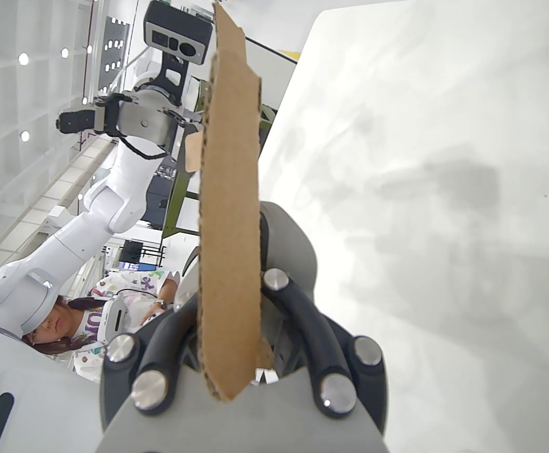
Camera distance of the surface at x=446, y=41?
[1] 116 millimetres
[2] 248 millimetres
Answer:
[2]
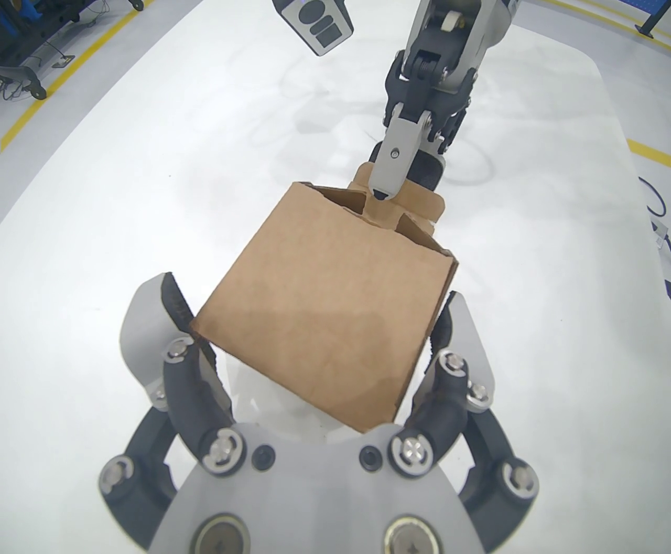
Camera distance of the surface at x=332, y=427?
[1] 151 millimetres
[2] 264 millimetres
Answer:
[1]
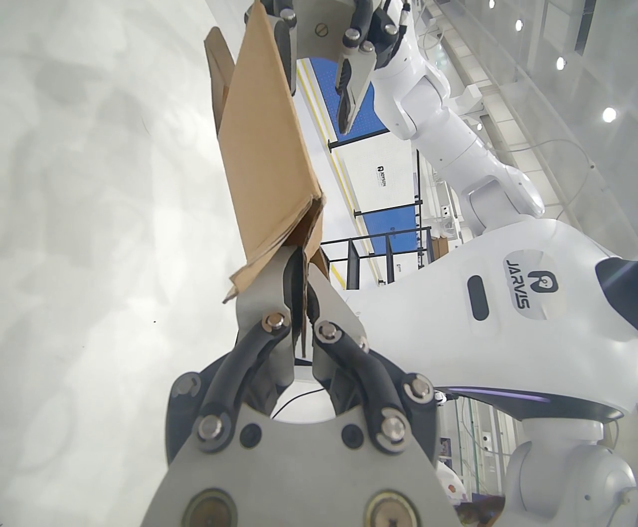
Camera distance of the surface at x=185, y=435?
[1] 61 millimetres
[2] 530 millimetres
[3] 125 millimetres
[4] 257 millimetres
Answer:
[1]
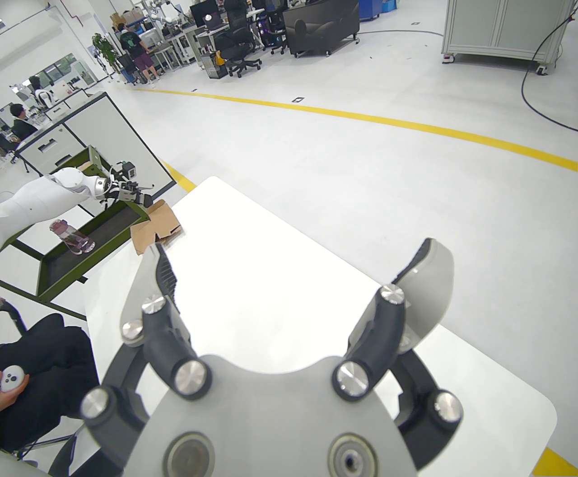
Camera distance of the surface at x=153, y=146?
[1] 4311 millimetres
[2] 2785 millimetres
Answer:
[2]
